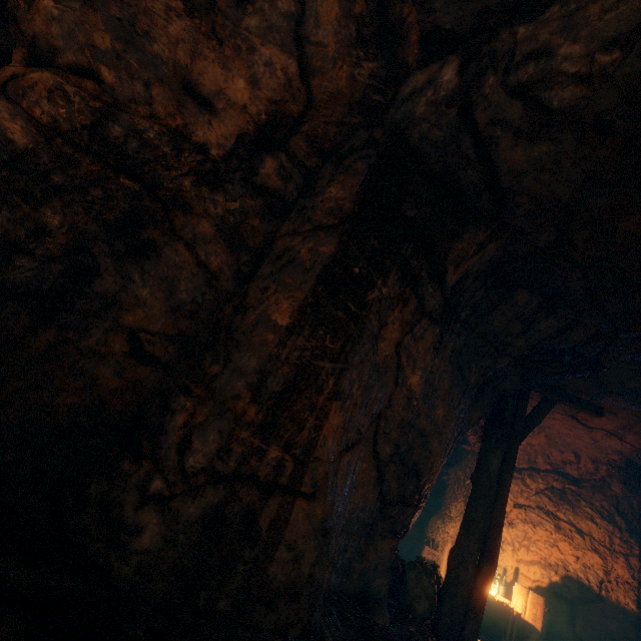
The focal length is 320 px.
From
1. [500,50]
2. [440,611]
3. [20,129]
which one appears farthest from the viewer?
[440,611]

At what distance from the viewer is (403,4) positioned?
124 inches

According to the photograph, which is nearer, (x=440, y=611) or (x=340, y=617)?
(x=340, y=617)

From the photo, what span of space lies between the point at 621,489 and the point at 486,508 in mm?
5241

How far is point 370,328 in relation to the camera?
3.16 meters

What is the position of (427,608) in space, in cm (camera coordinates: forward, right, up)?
(450, 150, -404)

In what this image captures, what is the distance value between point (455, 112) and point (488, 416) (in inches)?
204

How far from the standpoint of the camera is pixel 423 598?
4.54 m

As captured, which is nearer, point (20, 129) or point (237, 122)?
point (20, 129)

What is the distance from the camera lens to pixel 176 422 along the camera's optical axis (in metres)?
2.37

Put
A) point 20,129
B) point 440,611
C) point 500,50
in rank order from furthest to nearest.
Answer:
point 440,611
point 500,50
point 20,129

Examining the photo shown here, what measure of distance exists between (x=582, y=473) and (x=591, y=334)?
5992 millimetres

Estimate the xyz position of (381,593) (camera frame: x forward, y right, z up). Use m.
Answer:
(4.38, 0.83, -3.73)

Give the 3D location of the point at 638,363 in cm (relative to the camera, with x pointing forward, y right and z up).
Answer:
(479, 475, -64)

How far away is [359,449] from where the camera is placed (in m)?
3.44

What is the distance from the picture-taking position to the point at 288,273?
297 centimetres

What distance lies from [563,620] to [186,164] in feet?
37.0

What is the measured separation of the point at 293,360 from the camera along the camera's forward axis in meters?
2.62

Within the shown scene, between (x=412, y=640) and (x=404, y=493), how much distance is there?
1.47 metres

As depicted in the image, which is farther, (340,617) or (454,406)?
(454,406)

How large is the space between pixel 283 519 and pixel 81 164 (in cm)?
310

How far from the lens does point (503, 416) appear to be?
545cm

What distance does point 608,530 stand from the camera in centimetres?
738
